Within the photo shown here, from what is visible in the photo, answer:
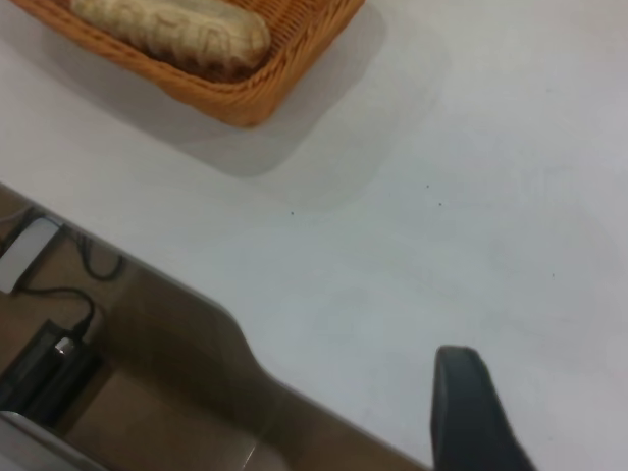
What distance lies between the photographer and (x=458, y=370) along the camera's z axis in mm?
111

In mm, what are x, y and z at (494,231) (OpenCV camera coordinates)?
(129, -3, 443)

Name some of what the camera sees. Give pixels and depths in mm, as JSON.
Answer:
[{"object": "dark box", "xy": [44, 370], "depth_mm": 1064}]

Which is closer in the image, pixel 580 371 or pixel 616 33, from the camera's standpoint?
pixel 580 371

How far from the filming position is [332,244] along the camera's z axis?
435 mm

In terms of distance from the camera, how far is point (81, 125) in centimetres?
46.6

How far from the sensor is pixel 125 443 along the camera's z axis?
1.068 m

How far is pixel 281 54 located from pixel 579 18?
287 mm

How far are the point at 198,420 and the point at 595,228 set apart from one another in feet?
2.688

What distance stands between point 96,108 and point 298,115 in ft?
0.501

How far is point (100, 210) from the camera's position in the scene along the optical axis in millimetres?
439

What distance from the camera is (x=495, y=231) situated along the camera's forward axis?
0.443 metres

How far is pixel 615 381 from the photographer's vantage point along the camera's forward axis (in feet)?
1.327

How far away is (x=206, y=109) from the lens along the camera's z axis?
41.1 cm

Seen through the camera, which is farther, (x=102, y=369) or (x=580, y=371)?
(x=102, y=369)

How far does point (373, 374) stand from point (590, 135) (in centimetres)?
25.2

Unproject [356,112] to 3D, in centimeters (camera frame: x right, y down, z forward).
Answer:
(3.3, -9.5, 47.9)

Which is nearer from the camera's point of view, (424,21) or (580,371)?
(580,371)
